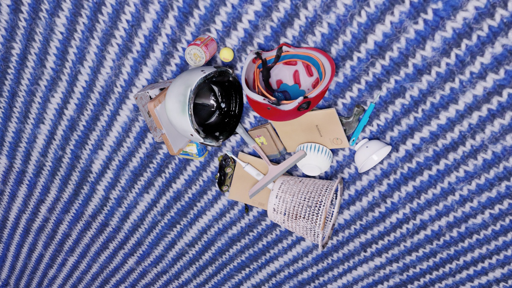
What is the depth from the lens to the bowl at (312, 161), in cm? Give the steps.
Edge pixels: (296, 163), (331, 163)
Actual size across the view ≈ 10.7 cm
Apparent size = 331 - 296 = 35 px
Focal length ≈ 370 px
Depth = focal length × actual size / apparent size = 370 × 10.7 / 35 = 113.1 cm
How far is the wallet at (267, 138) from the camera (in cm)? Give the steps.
Edge pixels: (258, 126), (277, 157)
Actual size across the view ≈ 11.9 cm
Apparent size = √((277 - 258)² + (157 - 126)²) = 36 px
Depth = focal length × actual size / apparent size = 370 × 11.9 / 36 = 122.3 cm
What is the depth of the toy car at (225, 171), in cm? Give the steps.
Edge pixels: (227, 154), (222, 192)
Actual size across the view ≈ 13.4 cm
Apparent size = √((227 - 222)² + (192 - 154)²) = 38 px
Depth = focal length × actual size / apparent size = 370 × 13.4 / 38 = 130.5 cm
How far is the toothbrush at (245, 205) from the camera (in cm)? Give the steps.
Edge pixels: (235, 164), (247, 213)
Actual size across the view ≈ 18.3 cm
Apparent size = √((247 - 235)² + (213 - 164)²) = 50 px
Depth = focal length × actual size / apparent size = 370 × 18.3 / 50 = 135.4 cm
